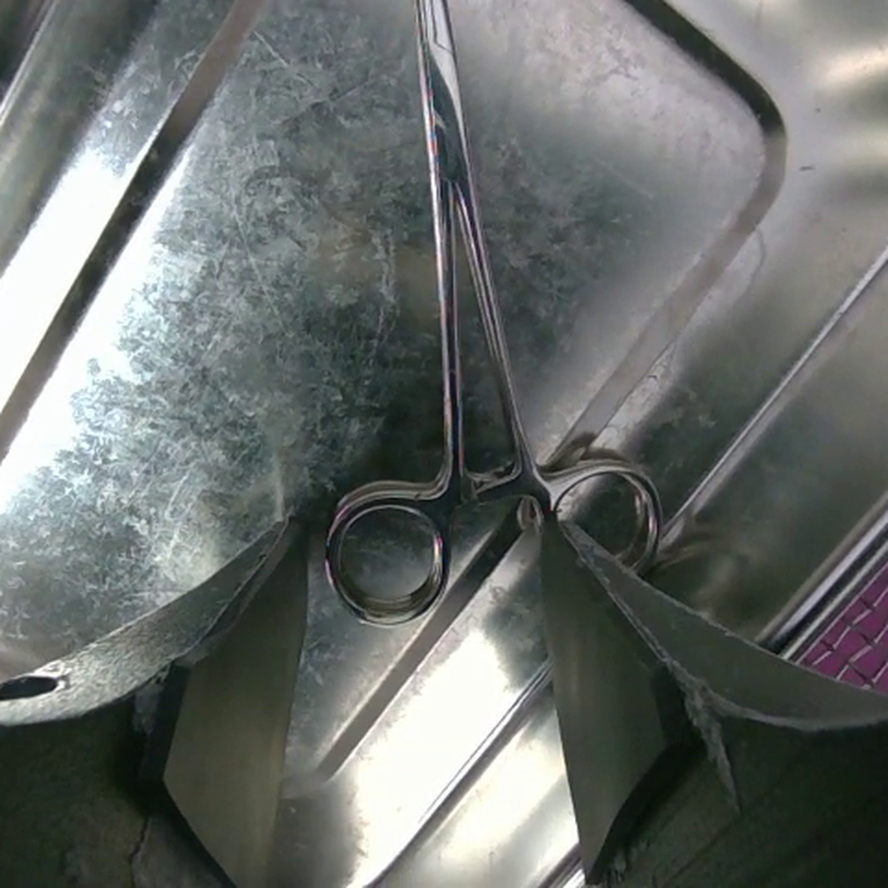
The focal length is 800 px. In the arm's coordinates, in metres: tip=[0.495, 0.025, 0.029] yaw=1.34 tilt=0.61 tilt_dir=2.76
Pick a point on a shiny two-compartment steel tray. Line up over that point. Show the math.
Shiny two-compartment steel tray: pixel (39, 248)
Where the gripper would land: (418, 521)
Gap right in the image ~ -0.065 m
Gap up in the image ~ 0.053 m
Image right, in the arm's axes = (cos(yaw), sin(yaw)) = (cos(1.34), sin(1.34)) = (0.229, 0.973)
Image up, in the arm's axes = (-sin(yaw), cos(yaw)) = (-0.973, 0.229)
Move = gap right * image right + gap up * image up = -0.065 * (0.229, 0.973) + 0.053 * (-0.973, 0.229) = (-0.066, -0.051) m
Goal = tip + move = (0.495, 0.025) + (-0.066, -0.051) = (0.429, -0.026) m
Length of the move = sqrt((-0.066)**2 + (-0.051)**2) = 0.083 m
Lined up before moving (within 0.02 m)? 0.083 >= 0.02, so no
